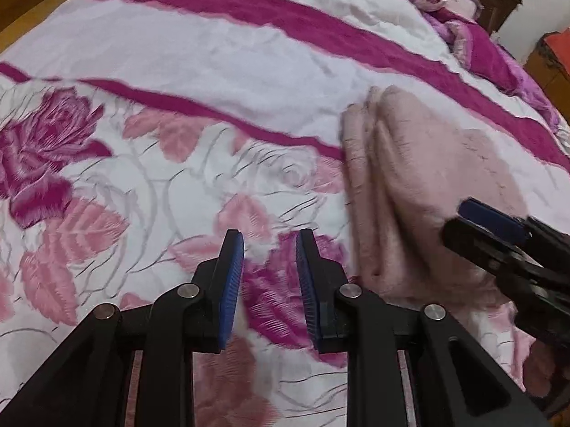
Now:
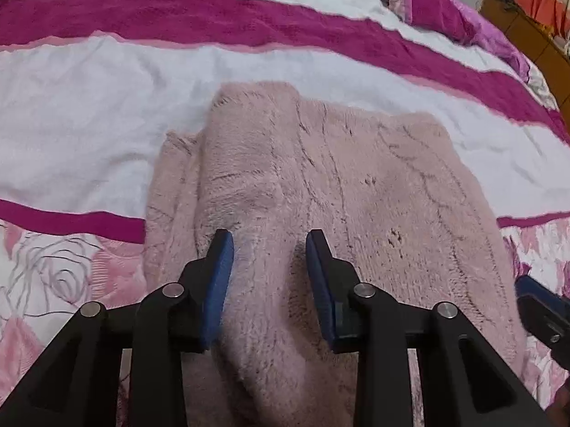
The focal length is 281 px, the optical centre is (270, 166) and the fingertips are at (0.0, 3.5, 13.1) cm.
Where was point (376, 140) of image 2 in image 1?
[456, 138]
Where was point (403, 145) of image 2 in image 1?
[470, 142]
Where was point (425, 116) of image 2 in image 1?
[481, 133]
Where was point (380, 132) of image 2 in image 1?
[457, 134]
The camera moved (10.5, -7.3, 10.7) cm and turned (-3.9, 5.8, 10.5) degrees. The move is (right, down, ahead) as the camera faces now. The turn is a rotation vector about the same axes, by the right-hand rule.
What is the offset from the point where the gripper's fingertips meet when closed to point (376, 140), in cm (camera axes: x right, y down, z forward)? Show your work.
Match in image 1: (456, 138)
Lens distortion: too large to triangulate
Estimated depth ≈ 17.7 cm
Right of the camera ≈ 7.1 cm
Down from the camera ≈ -1.7 cm
From the fingertips = (right, down, depth) - fingertips = (7.1, -1.7, 17.7) - (0.0, 3.5, 13.1) = (7.1, -5.2, 4.6) cm
Between the fingers? no
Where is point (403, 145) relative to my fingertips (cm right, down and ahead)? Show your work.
Match in image 1: (470, 142)
Lens distortion: too large to triangulate
Estimated depth ≈ 17.8 cm
Right of the camera ≈ 9.2 cm
Down from the camera ≈ -1.4 cm
From the fingertips = (right, down, depth) - fingertips = (9.2, -1.4, 17.8) - (0.0, 3.5, 13.1) = (9.2, -4.9, 4.7) cm
Between the fingers? no
